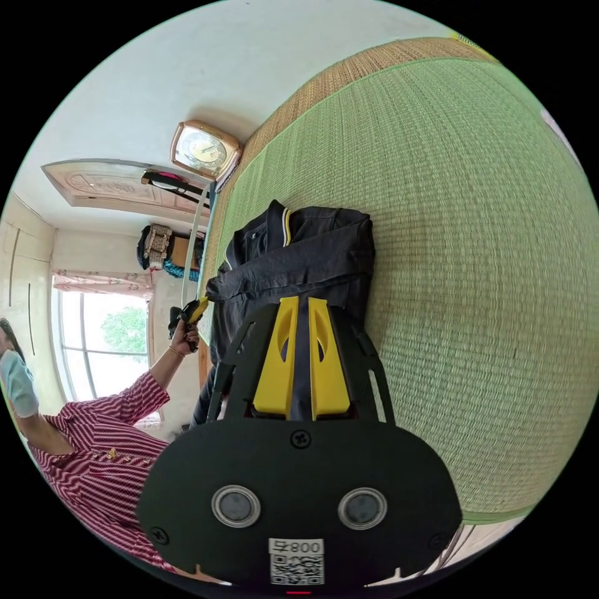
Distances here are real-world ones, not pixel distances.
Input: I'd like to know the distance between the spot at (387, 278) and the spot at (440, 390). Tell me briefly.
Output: ~16.7 centimeters
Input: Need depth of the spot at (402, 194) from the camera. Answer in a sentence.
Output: The spot at (402, 194) sits about 21.1 centimeters away.
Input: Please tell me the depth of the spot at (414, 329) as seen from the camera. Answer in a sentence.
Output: It's roughly 19.8 centimeters from the lens.
